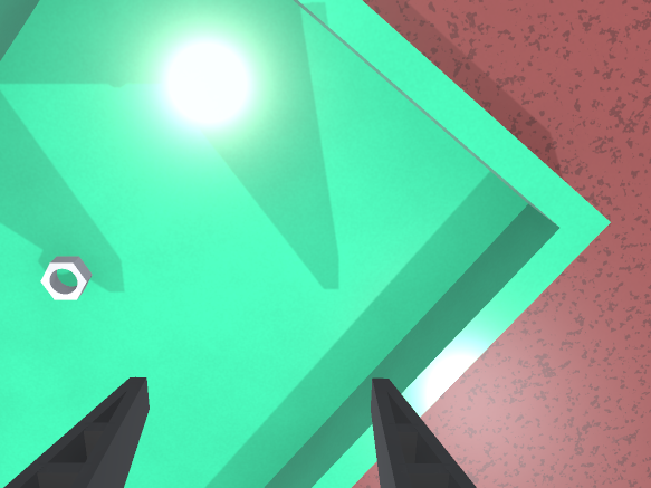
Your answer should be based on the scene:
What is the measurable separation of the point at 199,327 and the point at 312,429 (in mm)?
43

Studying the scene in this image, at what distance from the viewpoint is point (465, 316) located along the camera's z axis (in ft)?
0.50

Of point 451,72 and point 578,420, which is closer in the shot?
point 451,72

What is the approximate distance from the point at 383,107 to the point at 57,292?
0.09 m

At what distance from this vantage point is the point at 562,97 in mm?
156

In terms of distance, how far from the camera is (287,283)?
0.17m

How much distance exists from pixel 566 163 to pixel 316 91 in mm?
66

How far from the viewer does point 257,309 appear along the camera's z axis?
0.548ft

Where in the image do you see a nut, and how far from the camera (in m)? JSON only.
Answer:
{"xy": [58, 286], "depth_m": 0.160}

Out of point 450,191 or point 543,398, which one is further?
point 543,398

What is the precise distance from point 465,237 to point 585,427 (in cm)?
7.2

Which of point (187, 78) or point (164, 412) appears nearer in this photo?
point (187, 78)

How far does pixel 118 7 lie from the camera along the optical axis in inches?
5.60

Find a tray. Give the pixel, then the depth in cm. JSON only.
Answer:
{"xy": [228, 229], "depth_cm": 16.0}

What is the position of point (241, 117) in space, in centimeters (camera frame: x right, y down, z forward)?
(-2.0, -3.0, 15.1)

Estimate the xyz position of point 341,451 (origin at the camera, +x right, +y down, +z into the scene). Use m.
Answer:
(0.004, 0.052, 0.160)

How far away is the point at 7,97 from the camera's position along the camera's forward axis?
14.7cm

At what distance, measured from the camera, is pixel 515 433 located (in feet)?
0.61

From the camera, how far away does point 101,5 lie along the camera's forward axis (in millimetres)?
142
